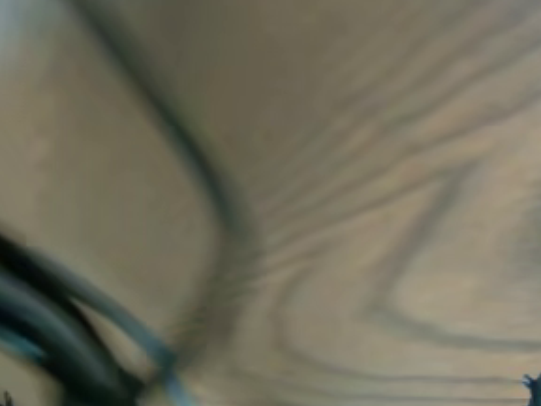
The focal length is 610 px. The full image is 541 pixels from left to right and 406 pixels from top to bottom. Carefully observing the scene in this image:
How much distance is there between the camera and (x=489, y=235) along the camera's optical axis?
205 mm

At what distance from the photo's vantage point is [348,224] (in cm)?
25.7

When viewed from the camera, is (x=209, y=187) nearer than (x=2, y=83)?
Yes

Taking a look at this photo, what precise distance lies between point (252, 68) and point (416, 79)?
2.92 inches

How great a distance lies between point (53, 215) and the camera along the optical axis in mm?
567

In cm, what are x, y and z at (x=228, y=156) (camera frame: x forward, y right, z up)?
(29.1, -2.0, 2.2)

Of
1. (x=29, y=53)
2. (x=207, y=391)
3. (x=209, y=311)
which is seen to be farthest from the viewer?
(x=207, y=391)

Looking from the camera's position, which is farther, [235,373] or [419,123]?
[235,373]

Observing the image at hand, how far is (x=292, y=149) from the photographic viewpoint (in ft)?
0.830

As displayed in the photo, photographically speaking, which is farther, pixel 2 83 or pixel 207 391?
pixel 207 391

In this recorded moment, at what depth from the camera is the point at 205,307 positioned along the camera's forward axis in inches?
16.85

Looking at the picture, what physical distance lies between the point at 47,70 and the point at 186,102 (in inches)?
5.51

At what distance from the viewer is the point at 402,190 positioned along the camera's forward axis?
0.222 m

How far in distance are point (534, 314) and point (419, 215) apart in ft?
0.171

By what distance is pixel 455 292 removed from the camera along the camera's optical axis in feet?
0.766

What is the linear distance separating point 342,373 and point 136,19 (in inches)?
8.42

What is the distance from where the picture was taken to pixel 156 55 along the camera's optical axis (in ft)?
0.928

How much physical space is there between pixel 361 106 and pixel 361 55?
20mm

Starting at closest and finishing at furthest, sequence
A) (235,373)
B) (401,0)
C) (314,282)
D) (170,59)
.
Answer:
(401,0) → (170,59) → (314,282) → (235,373)

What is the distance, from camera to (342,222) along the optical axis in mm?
258

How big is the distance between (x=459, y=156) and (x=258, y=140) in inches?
3.84

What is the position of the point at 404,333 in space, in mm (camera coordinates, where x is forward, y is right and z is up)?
(274, 61, -59)

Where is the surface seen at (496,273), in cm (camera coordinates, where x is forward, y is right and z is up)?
(21.3, 7.9, -2.5)
